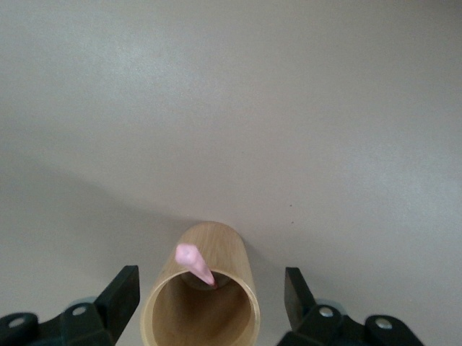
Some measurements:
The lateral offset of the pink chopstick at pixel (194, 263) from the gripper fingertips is 0.4 cm to the left.
